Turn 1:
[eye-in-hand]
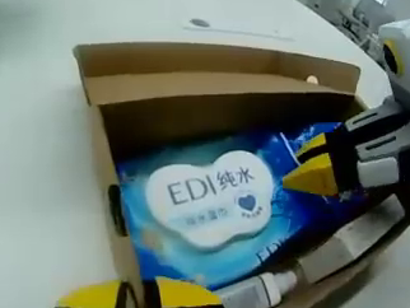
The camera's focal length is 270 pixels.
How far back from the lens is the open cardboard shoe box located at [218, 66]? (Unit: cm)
36 cm
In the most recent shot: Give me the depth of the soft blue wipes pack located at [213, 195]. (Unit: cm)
20 cm
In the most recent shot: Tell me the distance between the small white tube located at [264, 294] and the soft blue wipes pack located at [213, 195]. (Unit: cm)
8 cm
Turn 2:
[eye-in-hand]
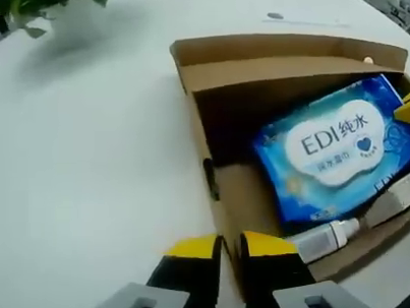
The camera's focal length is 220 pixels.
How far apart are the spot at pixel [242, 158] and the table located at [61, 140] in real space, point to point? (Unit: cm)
25 cm
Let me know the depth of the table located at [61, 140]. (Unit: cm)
26 cm
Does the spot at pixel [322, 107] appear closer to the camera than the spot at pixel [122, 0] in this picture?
yep
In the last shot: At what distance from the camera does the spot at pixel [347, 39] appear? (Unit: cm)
28 cm
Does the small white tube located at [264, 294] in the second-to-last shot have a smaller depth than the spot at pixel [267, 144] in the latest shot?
yep
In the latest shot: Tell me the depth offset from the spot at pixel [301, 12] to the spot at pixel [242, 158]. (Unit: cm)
-22 cm
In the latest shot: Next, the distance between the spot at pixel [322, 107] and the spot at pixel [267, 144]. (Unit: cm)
7 cm
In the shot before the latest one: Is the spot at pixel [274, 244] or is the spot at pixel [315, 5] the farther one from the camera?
the spot at pixel [315, 5]
